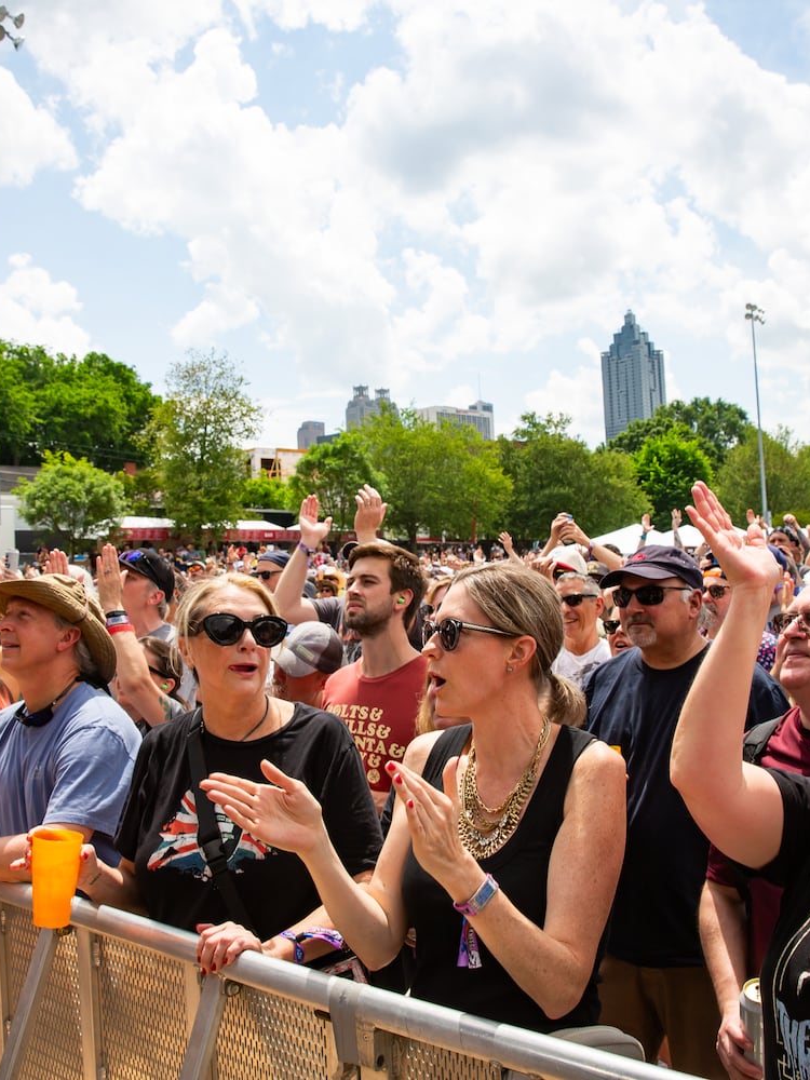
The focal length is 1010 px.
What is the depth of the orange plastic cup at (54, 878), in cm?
237.9
